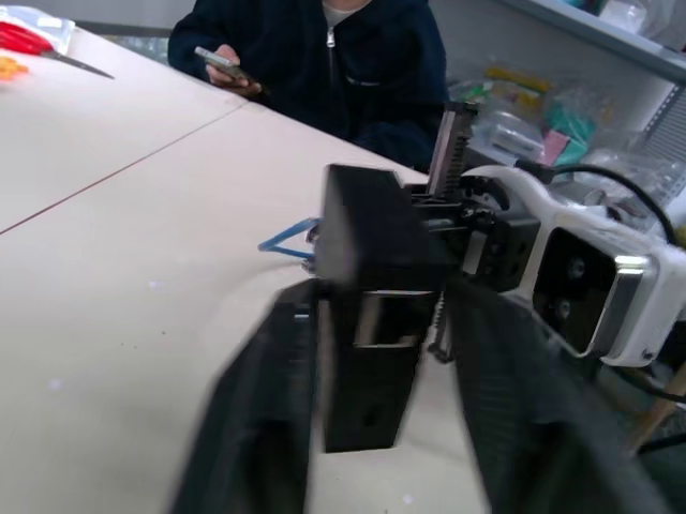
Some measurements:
Operator: how far away is the spot at pixel column 281, row 40 from the camera in this shot
(in centimeters) Number only.
Robot: 80.4
Operator: Say the depth of the spot at pixel column 356, row 330. (in centimeters) Number only.
Robot: 9.3
Operator: what's the real distance the spot at pixel column 356, row 330 to the spot at pixel column 6, row 254
(in centimeters) Number only.
Robot: 26.3
Operator: What's the distance from my viewpoint to the spot at pixel column 530, row 271 (centimeters)? Number only.
Robot: 17.6
Operator: what depth is the spot at pixel column 6, row 254 at
(in centimeters) Number only.
Robot: 25.3
